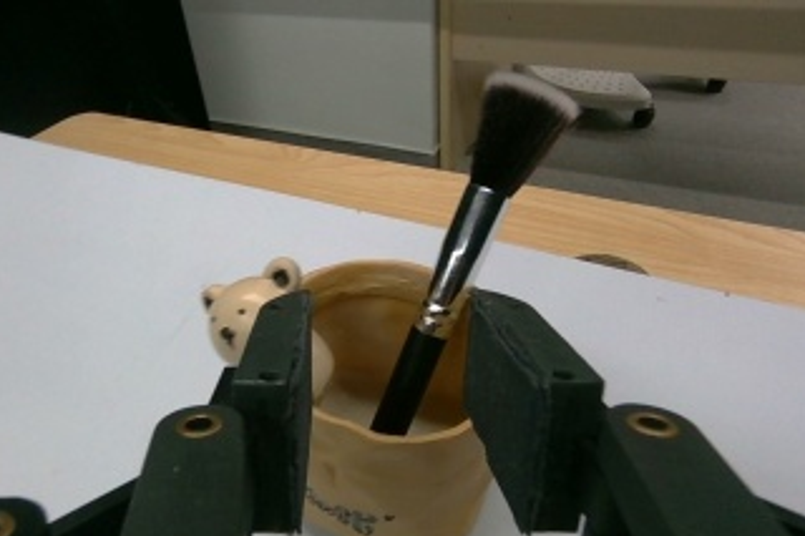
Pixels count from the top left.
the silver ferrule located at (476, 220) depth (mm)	155
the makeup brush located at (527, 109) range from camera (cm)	15
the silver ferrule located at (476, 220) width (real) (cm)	1
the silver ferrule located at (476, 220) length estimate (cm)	4
